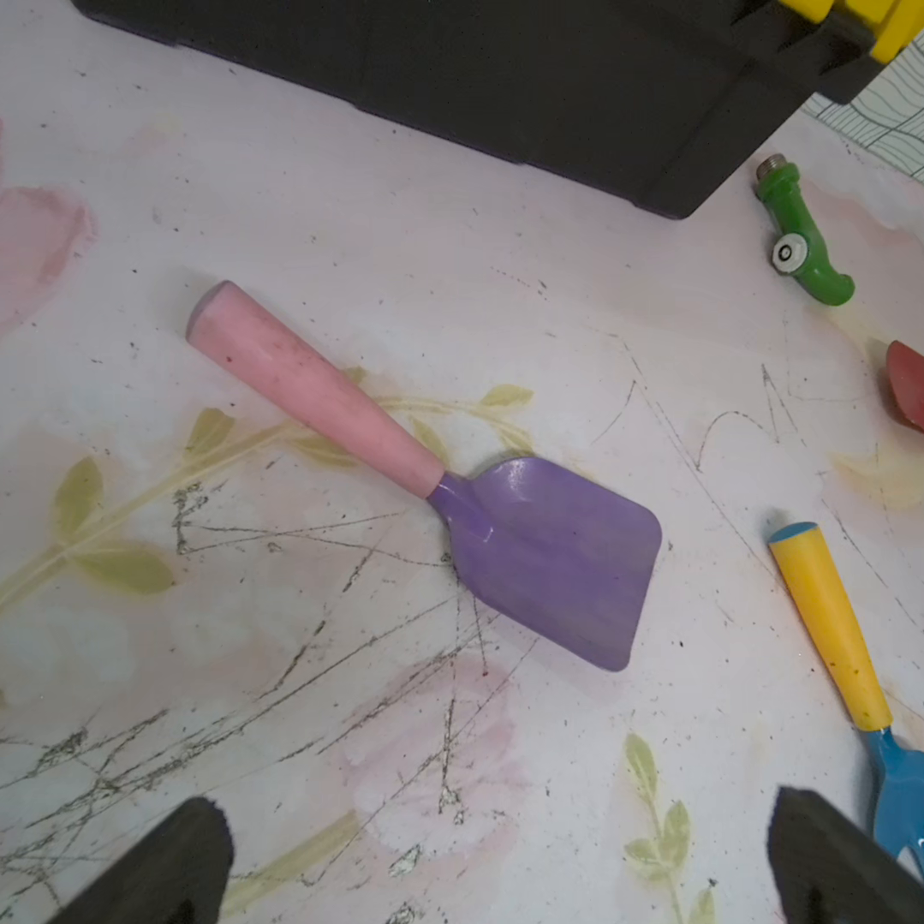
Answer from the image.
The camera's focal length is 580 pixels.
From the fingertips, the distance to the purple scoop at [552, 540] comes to 0.16 m.
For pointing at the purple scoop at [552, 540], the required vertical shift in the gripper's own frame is down.
